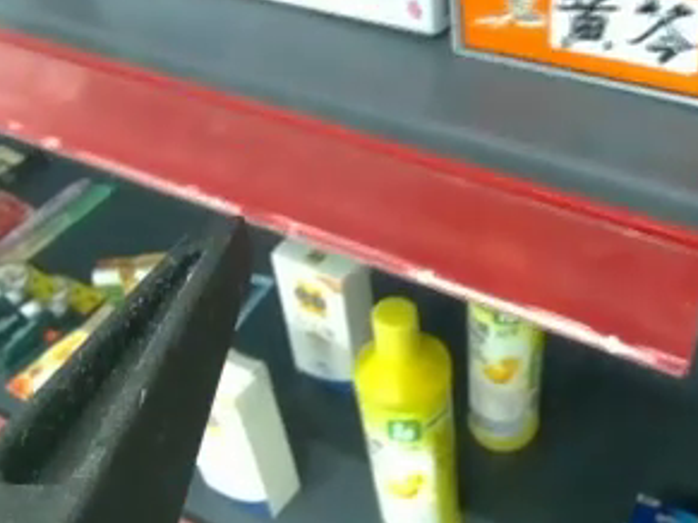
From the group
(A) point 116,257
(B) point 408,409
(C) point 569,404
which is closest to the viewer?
(B) point 408,409

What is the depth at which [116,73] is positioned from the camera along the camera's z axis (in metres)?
0.317

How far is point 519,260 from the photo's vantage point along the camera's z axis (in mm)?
233

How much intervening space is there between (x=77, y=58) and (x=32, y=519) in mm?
278

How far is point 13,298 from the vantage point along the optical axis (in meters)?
0.839

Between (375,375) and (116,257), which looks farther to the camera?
(116,257)

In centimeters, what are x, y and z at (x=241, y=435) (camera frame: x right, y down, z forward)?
(-7.2, 12.2, 57.0)

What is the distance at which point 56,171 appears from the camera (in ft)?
3.304

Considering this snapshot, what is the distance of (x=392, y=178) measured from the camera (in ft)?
0.834

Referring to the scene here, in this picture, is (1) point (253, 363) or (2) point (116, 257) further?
(2) point (116, 257)

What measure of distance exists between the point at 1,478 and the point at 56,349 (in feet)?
2.406

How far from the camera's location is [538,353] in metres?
0.567

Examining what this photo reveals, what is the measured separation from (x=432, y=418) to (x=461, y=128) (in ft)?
0.877

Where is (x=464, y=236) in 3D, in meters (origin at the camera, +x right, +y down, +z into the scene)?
(0.036, -0.008, 0.242)

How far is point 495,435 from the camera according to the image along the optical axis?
0.621 metres

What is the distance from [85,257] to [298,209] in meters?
0.656

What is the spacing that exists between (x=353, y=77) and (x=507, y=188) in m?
0.078

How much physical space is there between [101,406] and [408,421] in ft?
1.261

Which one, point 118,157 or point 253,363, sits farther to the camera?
point 253,363

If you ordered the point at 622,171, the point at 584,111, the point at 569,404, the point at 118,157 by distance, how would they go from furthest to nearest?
1. the point at 569,404
2. the point at 118,157
3. the point at 584,111
4. the point at 622,171

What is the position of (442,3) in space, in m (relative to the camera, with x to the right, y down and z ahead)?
(0.036, -0.095, 0.295)

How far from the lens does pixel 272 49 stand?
0.306 meters

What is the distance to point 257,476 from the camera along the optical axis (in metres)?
0.593
